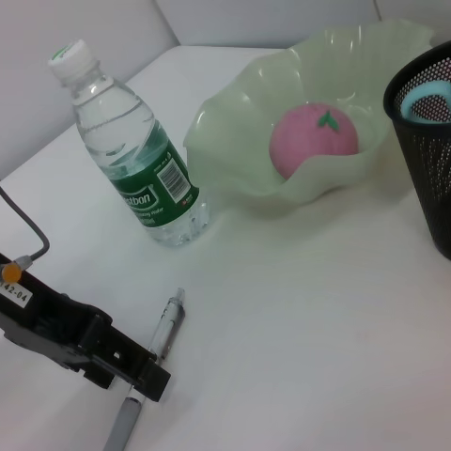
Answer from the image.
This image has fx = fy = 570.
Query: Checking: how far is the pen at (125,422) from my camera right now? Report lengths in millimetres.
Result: 358 millimetres.
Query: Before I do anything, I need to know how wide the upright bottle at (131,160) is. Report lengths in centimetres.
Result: 5.8 centimetres.
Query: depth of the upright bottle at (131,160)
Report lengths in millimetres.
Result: 429 millimetres.
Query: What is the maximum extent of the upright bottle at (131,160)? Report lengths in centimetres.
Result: 18.0 centimetres.
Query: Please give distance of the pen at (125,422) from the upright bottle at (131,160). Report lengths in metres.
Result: 0.187 metres.
